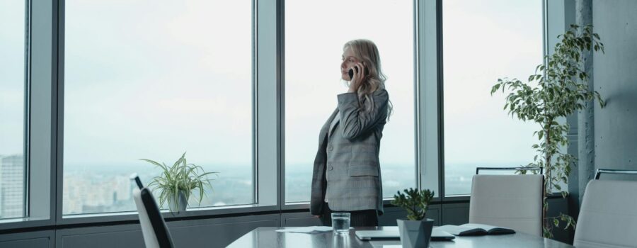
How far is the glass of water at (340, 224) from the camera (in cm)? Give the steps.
Opposite edges: (340, 212), (340, 233)
Physical size ≈ 8.1 cm
Apparent size = 233 - 212 = 21 px
Focal length ≈ 610 px
Distance = focal length × physical size / apparent size = 610 × 8.1 / 21 = 235.3 cm
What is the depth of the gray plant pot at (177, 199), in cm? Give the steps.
Opposite edges: (178, 189), (177, 212)
Physical size ≈ 13.6 cm
Apparent size = √((178 - 177)² + (212 - 189)²) = 23 px
Distance = focal length × physical size / apparent size = 610 × 13.6 / 23 = 360.7 cm
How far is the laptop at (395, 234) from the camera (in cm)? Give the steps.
Opposite edges: (355, 233), (452, 234)
Physical size ≈ 35.0 cm
Apparent size = √((452 - 355)² + (234 - 233)²) = 97 px
Distance = focal length × physical size / apparent size = 610 × 35.0 / 97 = 220.1 cm
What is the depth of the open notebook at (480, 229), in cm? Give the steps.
Opposite edges: (438, 229), (514, 230)
Physical size ≈ 29.8 cm
Apparent size = √((514 - 438)² + (230 - 229)²) = 76 px
Distance = focal length × physical size / apparent size = 610 × 29.8 / 76 = 239.2 cm
